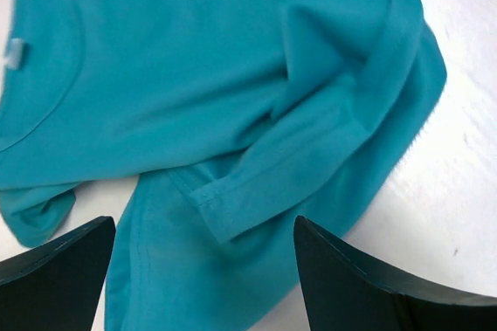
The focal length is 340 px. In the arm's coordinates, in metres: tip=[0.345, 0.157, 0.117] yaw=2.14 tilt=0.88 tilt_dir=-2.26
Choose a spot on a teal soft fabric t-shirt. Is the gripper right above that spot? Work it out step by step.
Teal soft fabric t-shirt: at (265, 99)
Where the gripper would land: (243, 209)
Offset right in the image: about 0.011 m
Offset up in the image: about 0.067 m
Image right, in the arm's axes = (cos(yaw), sin(yaw)) = (cos(2.14), sin(2.14)) = (-0.539, 0.842)
Image up, in the arm's axes = (-sin(yaw), cos(yaw)) = (-0.842, -0.539)
Move = offset right * image right + offset up * image up = 0.011 * (-0.539, 0.842) + 0.067 * (-0.842, -0.539) = (-0.062, -0.027) m
Target = tip + move = (0.345, 0.157) + (-0.062, -0.027) = (0.283, 0.130) m
Distance to move = sqrt((-0.062)^2 + (-0.027)^2) = 0.068 m
Lined up (within 0.02 m)? 0.068 >= 0.02, so no
